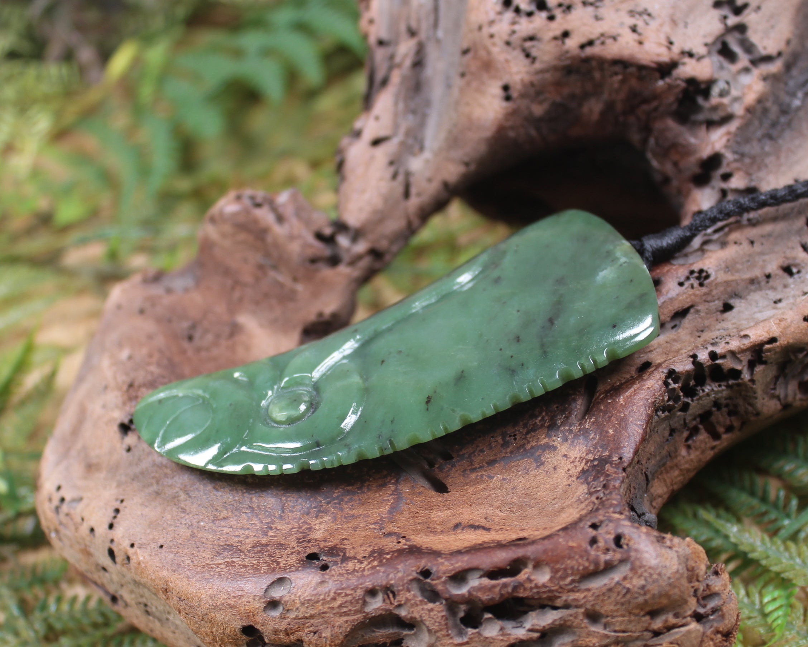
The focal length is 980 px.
- What's the distance to the green jade pendant near (421, 357) from the camera position? Write numbers in words.
- One hundred sixty-five millimetres
- Quick one: depth of the carved eye on pendant near (291, 406)? Write numbers in words.
- One hundred sixty-six millimetres
- What would the green jade pendant near (421, 357) measure tip to tip? Write numbers in words.
- Eighty-six millimetres
- Any idea how wide the green jade pendant near (421, 357) is? Write numbers in words.
- Twenty-two millimetres
